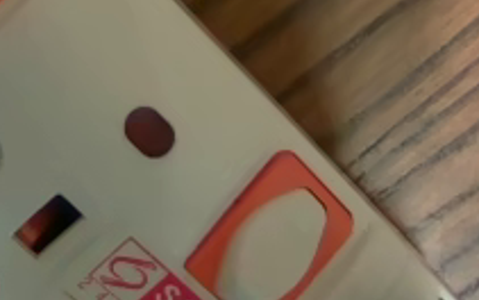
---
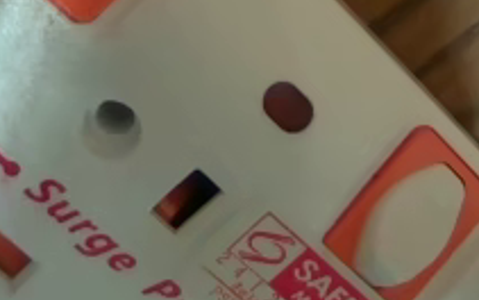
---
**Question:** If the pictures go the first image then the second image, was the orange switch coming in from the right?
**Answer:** no

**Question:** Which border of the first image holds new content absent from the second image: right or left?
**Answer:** right

